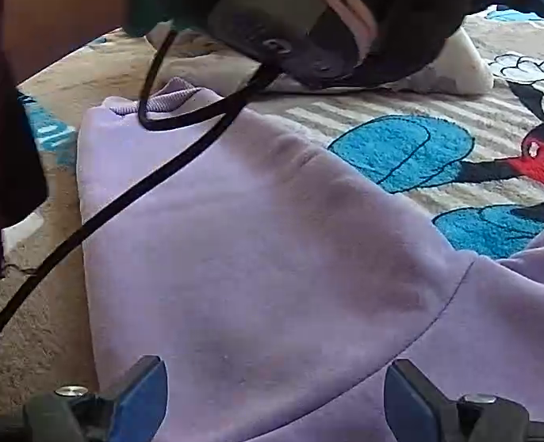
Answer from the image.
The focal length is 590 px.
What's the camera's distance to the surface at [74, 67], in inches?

I'd say 22.2 in.

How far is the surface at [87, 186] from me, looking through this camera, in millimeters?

Depth: 310 mm.

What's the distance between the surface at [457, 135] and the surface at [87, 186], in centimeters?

The distance is about 23.8 cm.

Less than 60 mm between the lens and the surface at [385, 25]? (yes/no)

no

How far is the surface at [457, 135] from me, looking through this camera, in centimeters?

38.0 cm, roughly.

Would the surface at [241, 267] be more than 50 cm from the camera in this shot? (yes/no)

no

